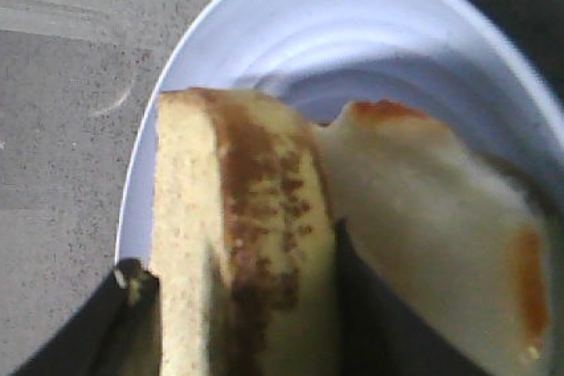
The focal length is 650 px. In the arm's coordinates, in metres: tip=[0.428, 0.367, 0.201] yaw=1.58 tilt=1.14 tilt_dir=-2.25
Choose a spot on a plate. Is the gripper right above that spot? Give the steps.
Plate: pixel (326, 28)
Going straight down, the gripper lands at: (240, 304)
Offset right in the picture ≈ -0.042 m, after correcting for the viewing angle (in raw pixels, the point is right of the landing spot)
Offset up in the picture ≈ 0.080 m
Picture right, in the arm's axes = (cos(yaw), sin(yaw)) = (cos(1.58), sin(1.58)) = (-0.009, 1.000)
Picture up, in the arm's axes = (-sin(yaw), cos(yaw)) = (-1.000, -0.009)
Move = offset right × picture right + offset up × picture up = -0.042 × (-0.009, 1.000) + 0.080 × (-1.000, -0.009) = (-0.080, -0.043) m
Target = tip + move = (0.428, 0.367) + (-0.080, -0.043) = (0.348, 0.324) m
Length of the move = √((-0.080)² + (-0.043)²) = 0.091 m
Lined up (within 0.02 m)? 0.091 ≥ 0.02, so no
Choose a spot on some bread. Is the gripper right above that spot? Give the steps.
Bread: pixel (244, 236)
Going straight down, the gripper lands at: (240, 304)
Offset right in the picture ≈ 0.015 m
Offset up in the picture ≈ 0.011 m
Picture right, in the arm's axes = (cos(yaw), sin(yaw)) = (cos(1.58), sin(1.58)) = (-0.009, 1.000)
Picture up, in the arm's axes = (-sin(yaw), cos(yaw)) = (-1.000, -0.009)
Move = offset right × picture right + offset up × picture up = 0.015 × (-0.009, 1.000) + 0.011 × (-1.000, -0.009) = (-0.011, 0.015) m
Target = tip + move = (0.428, 0.367) + (-0.011, 0.015) = (0.417, 0.382) m
Length of the move = √((-0.011)² + 0.015²) = 0.019 m
Lined up (within 0.02 m)? 0.019 < 0.02, so yes
